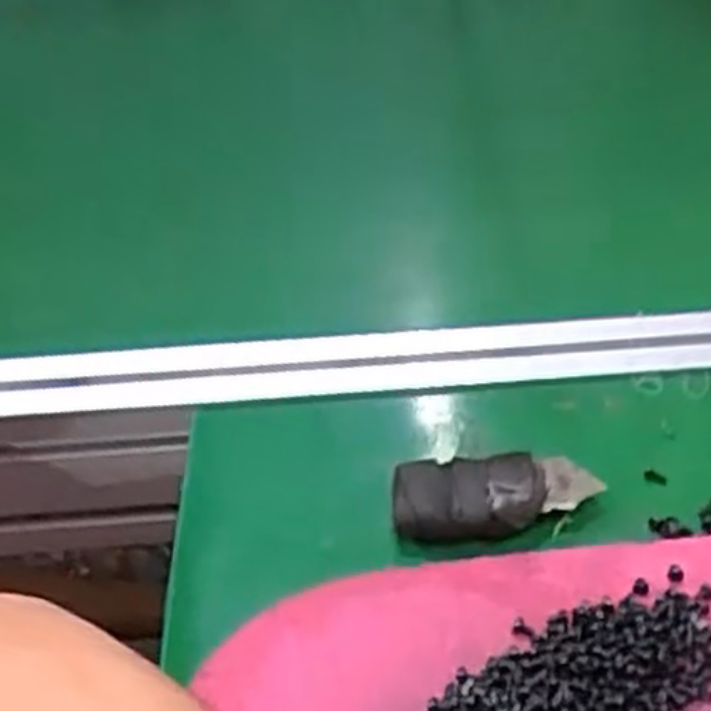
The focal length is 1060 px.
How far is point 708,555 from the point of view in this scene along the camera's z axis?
348mm

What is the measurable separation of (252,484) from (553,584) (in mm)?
121

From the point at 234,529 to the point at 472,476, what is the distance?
0.087 meters

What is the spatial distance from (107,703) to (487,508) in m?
0.148

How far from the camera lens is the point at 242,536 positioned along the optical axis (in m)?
0.377

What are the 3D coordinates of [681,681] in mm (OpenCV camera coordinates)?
(95, 95, 307)

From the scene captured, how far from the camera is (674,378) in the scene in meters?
0.434

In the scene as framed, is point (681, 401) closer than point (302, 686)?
No

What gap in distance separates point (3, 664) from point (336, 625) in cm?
9.9

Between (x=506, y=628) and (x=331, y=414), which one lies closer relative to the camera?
(x=506, y=628)

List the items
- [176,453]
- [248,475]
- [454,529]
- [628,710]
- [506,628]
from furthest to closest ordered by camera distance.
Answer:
[176,453] > [248,475] > [454,529] > [506,628] > [628,710]

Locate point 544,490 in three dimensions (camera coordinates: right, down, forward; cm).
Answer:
(6.6, 4.7, 37.1)

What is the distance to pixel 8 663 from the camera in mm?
291

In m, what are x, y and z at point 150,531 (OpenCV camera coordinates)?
(-0.093, 0.080, 0.486)

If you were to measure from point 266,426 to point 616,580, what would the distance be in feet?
0.506

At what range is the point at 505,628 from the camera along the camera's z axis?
32.8 centimetres

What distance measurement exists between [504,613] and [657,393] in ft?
0.427

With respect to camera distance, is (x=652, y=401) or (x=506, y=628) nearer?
(x=506, y=628)

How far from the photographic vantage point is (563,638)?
318 millimetres

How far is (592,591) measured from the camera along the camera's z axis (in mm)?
337

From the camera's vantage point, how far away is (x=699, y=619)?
322 mm

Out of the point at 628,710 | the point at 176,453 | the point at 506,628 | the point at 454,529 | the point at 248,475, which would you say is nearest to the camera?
the point at 628,710

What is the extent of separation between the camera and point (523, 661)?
31.3cm
